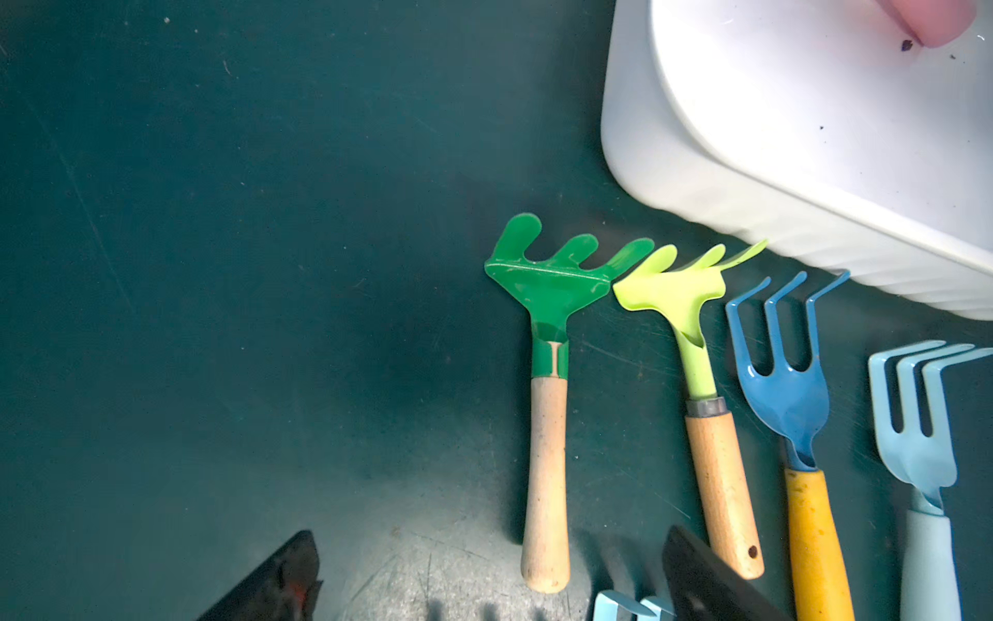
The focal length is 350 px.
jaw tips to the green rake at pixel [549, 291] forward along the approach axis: 10.7 centimetres
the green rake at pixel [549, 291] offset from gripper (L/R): right 3.0 centimetres
